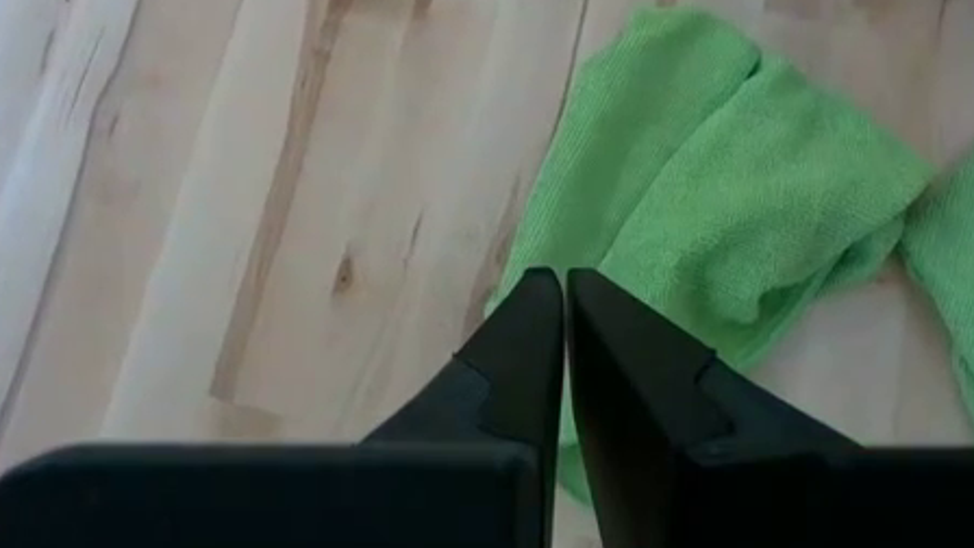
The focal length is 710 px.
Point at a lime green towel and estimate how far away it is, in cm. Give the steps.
Position in the image: (712, 190)
Endpoints: (552, 144), (870, 272)
Span in the image = √((870 − 552)² + (272 − 144)²) = 343 px
True span ≈ 15.2 cm
Depth = focal length × true span / span in the image = 710 × 15.2 / 343 = 31.5 cm
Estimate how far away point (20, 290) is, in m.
0.34
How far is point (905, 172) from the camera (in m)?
0.29
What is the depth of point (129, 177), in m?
0.35
